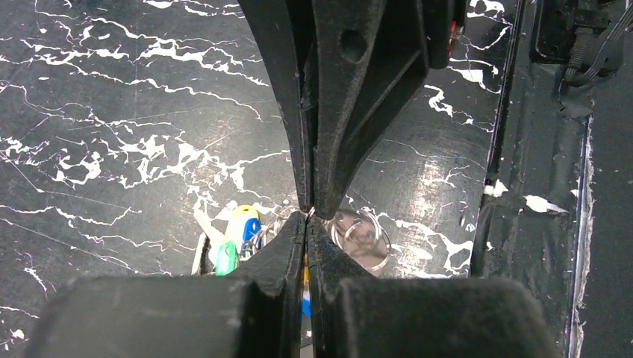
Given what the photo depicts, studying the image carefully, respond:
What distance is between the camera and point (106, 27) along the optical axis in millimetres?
322

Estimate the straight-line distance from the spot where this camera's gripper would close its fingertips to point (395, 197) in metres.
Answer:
0.125

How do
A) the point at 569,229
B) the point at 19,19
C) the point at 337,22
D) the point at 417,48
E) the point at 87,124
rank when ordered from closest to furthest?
the point at 337,22 → the point at 417,48 → the point at 569,229 → the point at 87,124 → the point at 19,19

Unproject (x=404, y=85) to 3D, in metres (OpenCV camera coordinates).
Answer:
(0.041, -0.042, 0.140)

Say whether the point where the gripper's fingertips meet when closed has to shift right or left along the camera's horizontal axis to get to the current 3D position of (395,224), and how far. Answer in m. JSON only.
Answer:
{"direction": "right", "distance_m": 0.067}

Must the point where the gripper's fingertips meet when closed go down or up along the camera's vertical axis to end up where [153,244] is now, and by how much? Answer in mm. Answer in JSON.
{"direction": "down", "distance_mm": 31}

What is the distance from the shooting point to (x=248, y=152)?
0.892 ft

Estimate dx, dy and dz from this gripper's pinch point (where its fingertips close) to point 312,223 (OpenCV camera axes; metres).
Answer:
(0.003, -0.001, -0.022)

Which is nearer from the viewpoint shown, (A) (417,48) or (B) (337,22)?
(B) (337,22)

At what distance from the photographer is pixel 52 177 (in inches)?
10.88

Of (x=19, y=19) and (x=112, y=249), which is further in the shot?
(x=19, y=19)

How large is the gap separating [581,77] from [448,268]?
0.616 feet

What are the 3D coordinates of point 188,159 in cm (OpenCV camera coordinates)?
(-10.4, -1.9, 27.3)

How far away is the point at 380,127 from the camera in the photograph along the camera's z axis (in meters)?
0.141

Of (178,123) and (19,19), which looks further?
(19,19)

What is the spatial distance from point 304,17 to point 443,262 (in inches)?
8.02

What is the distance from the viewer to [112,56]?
12.25 inches

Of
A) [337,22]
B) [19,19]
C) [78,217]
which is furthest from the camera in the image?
[19,19]

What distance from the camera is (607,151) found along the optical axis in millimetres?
253

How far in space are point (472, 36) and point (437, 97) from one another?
0.073m

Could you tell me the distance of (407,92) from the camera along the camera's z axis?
140 mm

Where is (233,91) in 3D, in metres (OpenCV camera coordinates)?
(-0.070, -0.082, 0.291)

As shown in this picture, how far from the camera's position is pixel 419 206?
0.250 m

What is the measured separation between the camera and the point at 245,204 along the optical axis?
0.258 metres

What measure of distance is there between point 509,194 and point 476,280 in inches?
10.14

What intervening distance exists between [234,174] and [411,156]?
5.75 inches

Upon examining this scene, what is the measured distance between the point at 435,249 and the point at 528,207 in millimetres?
81
